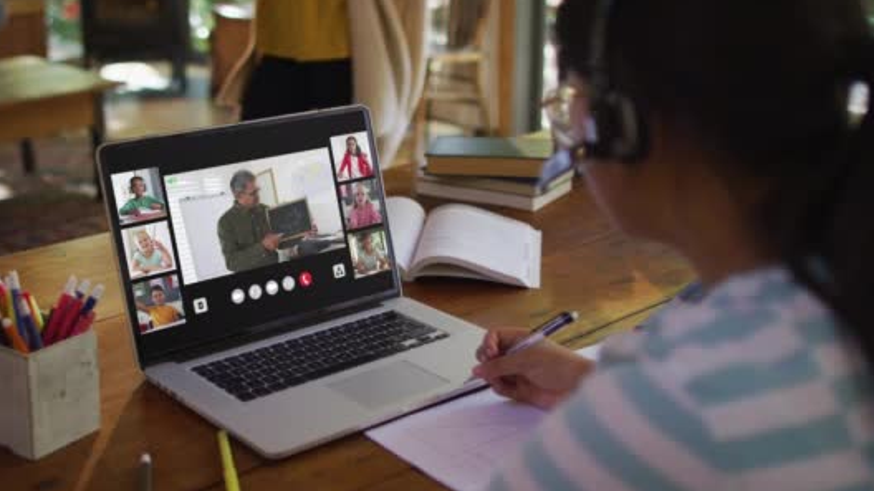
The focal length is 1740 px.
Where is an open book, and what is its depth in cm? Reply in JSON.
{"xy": [462, 243], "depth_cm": 189.5}
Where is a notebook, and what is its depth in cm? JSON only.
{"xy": [277, 295], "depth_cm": 170.7}
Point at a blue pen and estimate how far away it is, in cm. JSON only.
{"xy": [540, 334], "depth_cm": 160.3}
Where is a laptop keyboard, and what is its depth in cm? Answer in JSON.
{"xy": [318, 354], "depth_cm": 165.5}
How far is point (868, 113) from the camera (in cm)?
115.0
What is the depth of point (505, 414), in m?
1.558
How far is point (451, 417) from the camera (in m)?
1.553
